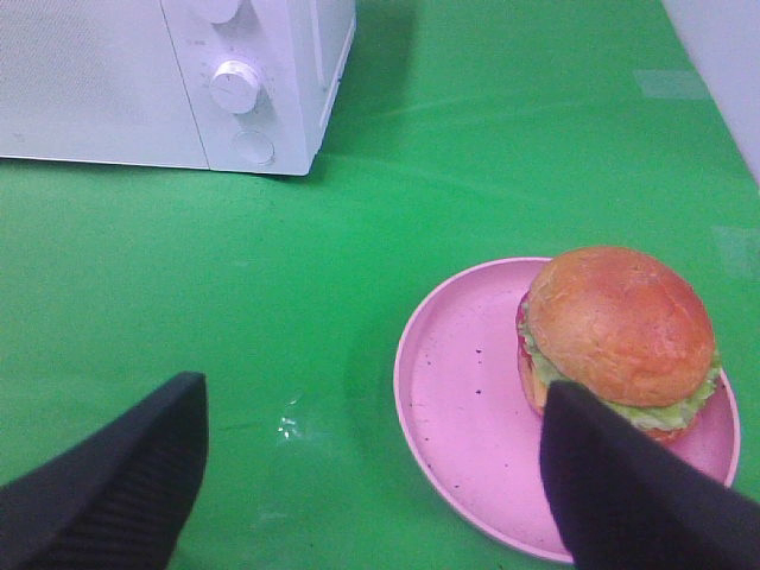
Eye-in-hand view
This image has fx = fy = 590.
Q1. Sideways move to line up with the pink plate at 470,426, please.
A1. From here, 6.1 cm to the right.

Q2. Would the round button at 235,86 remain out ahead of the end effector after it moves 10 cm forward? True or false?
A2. true

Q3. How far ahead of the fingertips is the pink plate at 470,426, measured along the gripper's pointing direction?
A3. 21.1 cm from the fingertips.

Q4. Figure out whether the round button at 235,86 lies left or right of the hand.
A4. Left, that's it.

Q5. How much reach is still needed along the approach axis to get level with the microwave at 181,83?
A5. 39.5 cm in the pointing direction.

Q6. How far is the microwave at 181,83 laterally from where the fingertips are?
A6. It comes to 15.0 cm to the left.

